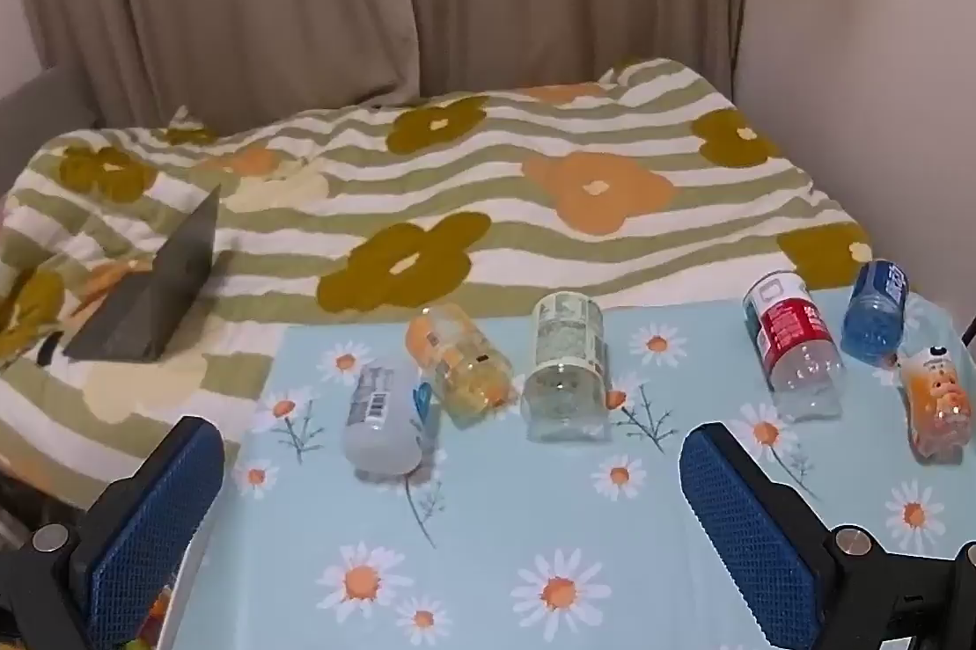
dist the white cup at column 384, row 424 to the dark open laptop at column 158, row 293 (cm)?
About 57.1 cm, straight-line.
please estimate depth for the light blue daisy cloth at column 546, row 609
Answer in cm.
The camera is 29.3 cm from the light blue daisy cloth at column 546, row 609.
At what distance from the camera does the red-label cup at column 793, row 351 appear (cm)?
Estimated at 36.6 cm.
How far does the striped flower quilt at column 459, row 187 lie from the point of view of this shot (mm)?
About 1042 mm from the camera.
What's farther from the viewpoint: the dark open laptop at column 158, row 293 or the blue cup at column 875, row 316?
I'd go with the dark open laptop.
